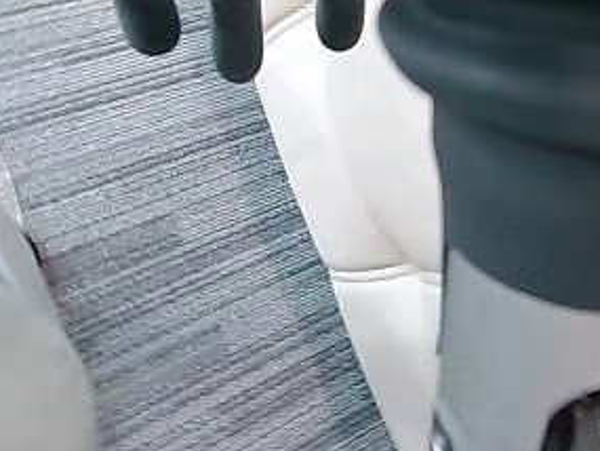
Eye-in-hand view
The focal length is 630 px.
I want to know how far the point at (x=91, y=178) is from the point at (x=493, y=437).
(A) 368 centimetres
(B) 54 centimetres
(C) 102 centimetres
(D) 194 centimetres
B

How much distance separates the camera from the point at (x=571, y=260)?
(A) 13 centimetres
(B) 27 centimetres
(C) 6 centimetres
C

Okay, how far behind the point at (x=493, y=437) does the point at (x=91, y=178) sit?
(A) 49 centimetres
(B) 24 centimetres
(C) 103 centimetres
A

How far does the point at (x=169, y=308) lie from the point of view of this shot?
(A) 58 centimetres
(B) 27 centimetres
A

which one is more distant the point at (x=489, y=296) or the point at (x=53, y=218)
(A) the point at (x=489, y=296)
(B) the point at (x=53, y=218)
B

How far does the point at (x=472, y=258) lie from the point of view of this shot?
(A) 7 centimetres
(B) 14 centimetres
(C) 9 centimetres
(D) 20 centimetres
A

